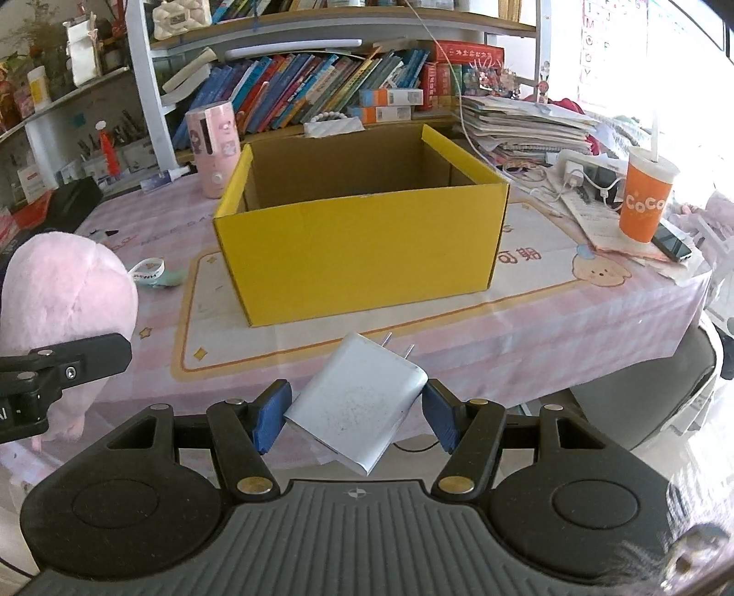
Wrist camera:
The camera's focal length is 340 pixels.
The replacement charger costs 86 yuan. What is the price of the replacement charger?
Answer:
The replacement charger costs 86 yuan.
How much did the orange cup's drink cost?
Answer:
I can't tell what the drink cost from the photo.
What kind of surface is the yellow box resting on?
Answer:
It is resting on a table covered with a pink and white checked cloth.
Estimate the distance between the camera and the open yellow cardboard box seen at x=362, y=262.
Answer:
~28.0 centimetres
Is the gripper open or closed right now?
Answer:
It is partly open, with its jaws closed around a white plug charger.
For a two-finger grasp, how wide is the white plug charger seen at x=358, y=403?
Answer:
~3.7 centimetres
